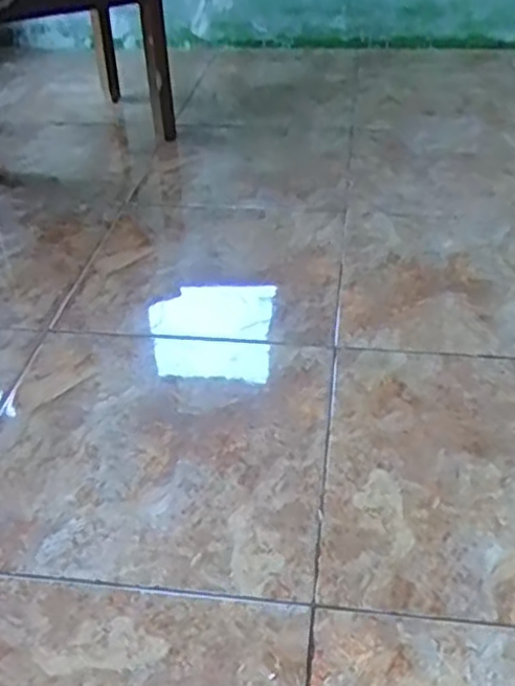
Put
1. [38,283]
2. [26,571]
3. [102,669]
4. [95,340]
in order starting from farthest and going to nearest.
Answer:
[38,283]
[95,340]
[26,571]
[102,669]

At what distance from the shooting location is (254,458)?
0.773 meters

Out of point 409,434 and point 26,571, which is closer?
point 26,571

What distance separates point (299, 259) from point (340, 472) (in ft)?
1.568

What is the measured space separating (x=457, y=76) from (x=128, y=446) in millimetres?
1460

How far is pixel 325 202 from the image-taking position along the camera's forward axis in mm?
1296

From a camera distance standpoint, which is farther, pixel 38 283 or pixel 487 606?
pixel 38 283

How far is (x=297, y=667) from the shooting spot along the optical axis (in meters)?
0.567

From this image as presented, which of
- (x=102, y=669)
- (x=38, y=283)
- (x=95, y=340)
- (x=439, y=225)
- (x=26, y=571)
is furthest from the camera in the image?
(x=439, y=225)

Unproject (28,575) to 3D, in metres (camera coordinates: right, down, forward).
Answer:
(-0.220, 0.224, 0.651)

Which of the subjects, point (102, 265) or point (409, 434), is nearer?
point (409, 434)

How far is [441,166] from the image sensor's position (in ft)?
4.591

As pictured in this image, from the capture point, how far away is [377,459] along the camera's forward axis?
2.521ft

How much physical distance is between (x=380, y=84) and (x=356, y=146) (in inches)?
16.72

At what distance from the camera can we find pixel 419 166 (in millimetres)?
1402

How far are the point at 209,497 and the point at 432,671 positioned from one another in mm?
281

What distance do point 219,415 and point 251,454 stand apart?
0.082 meters

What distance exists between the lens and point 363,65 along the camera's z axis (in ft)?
6.449

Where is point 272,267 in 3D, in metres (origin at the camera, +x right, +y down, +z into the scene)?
(0.024, -0.117, 1.123)

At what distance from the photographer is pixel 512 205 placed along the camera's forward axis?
4.129ft

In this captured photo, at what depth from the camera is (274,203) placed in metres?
1.318

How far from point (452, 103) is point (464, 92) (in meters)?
0.068

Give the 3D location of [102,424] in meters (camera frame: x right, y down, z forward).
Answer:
(-0.186, 0.098, 0.828)
